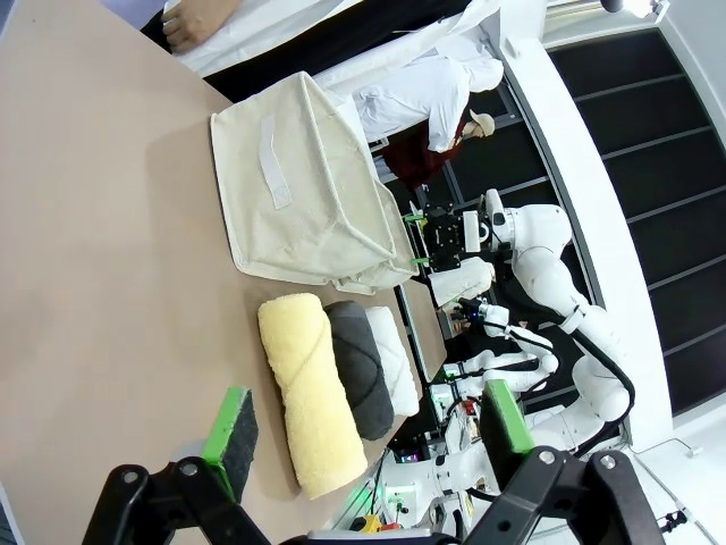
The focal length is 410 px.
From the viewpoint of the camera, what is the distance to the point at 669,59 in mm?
3343

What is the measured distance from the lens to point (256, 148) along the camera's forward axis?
1.472 feet

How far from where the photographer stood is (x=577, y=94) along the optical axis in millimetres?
3744

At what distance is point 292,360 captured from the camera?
16.45 inches

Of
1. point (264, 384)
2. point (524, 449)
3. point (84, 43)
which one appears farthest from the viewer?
point (264, 384)

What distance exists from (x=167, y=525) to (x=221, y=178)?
427 millimetres

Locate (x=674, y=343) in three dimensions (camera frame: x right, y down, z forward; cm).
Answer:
(331.3, 68.0, 346.5)

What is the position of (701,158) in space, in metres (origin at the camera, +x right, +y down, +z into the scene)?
(3.754, -1.342, 3.310)

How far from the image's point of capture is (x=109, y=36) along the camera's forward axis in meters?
0.308

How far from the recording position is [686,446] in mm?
2908

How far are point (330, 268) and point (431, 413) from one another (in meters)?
1.637

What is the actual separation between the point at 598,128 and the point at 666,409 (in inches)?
121.24

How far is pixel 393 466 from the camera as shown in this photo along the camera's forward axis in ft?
3.516

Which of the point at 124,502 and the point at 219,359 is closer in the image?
the point at 124,502

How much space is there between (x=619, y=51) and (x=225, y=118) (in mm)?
5006

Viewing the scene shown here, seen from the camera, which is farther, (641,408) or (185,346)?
(641,408)

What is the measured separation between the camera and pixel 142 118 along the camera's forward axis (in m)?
0.344

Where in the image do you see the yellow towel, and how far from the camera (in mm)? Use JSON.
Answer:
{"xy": [309, 387], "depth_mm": 411}
